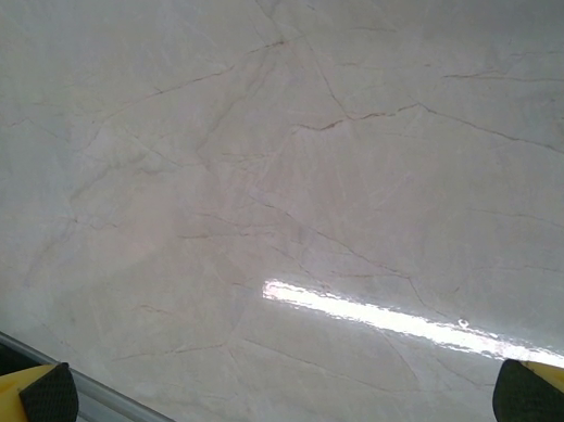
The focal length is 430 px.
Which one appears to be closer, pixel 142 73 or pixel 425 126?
pixel 425 126

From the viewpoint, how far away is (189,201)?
0.289 metres

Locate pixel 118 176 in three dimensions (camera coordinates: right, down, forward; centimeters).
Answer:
(-12.3, -2.6, 32.1)

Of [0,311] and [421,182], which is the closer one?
[421,182]

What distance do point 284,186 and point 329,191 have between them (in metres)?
0.029

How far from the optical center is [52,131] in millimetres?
356

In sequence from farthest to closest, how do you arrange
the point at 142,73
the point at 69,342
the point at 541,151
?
the point at 69,342, the point at 142,73, the point at 541,151

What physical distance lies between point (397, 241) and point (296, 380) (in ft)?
0.377

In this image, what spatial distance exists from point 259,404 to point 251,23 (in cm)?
24.2

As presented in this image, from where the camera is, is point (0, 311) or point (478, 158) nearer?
point (478, 158)

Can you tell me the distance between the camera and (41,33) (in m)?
0.342

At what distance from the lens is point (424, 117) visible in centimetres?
20.4

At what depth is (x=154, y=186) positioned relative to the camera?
0.996ft

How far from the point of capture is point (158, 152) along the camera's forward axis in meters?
0.296

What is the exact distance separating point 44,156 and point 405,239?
0.315 m

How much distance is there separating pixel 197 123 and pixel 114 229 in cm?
12.1

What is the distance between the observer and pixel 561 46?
0.566ft

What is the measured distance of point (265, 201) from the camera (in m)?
0.257

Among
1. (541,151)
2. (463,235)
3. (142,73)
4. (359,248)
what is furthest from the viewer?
(142,73)

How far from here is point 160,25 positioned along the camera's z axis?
27.7 cm

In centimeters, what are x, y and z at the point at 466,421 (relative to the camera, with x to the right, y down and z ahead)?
(9.5, 10.8, 21.5)

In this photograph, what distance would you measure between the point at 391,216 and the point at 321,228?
0.135 ft

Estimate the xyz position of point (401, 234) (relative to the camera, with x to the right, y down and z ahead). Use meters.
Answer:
(0.061, 0.012, 0.218)
